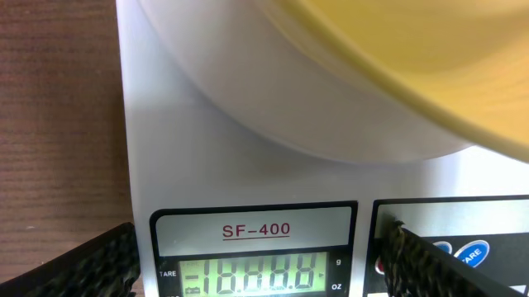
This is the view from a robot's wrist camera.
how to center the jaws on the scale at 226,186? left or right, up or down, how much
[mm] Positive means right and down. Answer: (-12, -24)
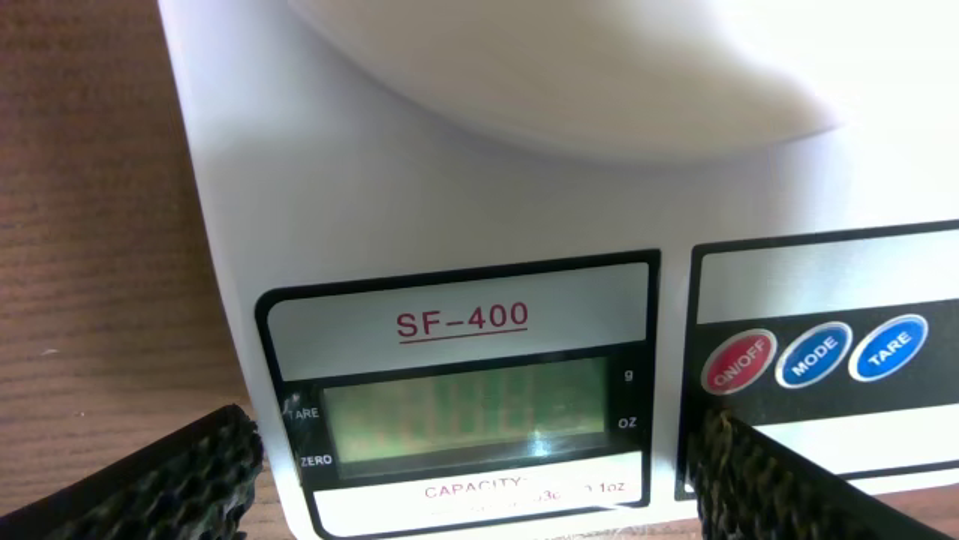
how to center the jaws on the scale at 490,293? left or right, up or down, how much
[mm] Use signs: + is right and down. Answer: (+2, -33)
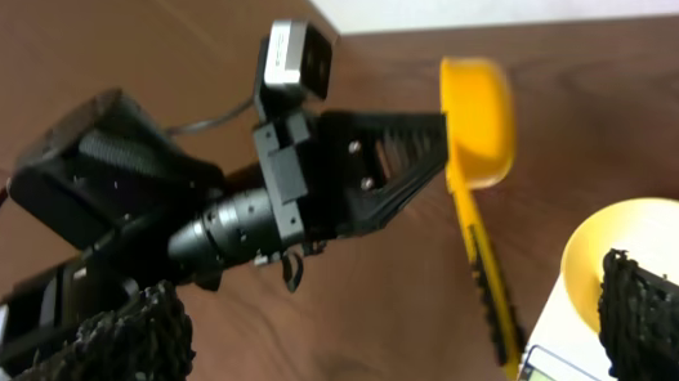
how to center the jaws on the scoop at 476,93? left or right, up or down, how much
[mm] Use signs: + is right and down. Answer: (+43, -21)
